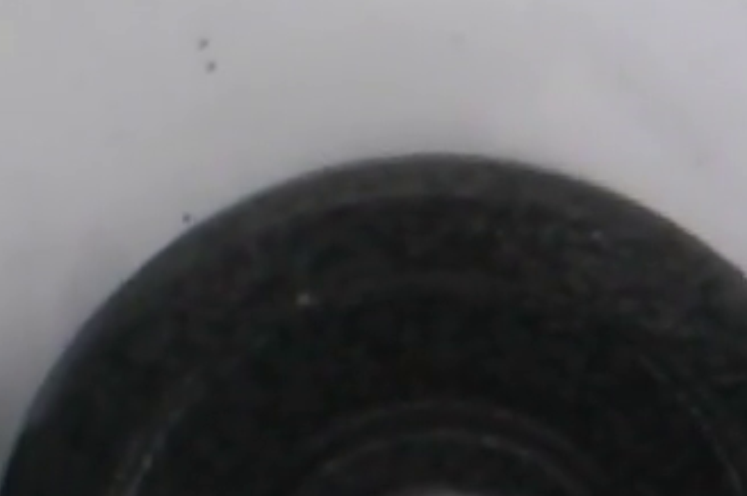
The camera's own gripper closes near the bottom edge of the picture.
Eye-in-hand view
How far across, left or right, is the plate located at column 433, row 283 from the jaws? Answer: 0.1 cm right
What's the camera's distance to the plate located at column 433, row 283? Answer: about 10.4 cm
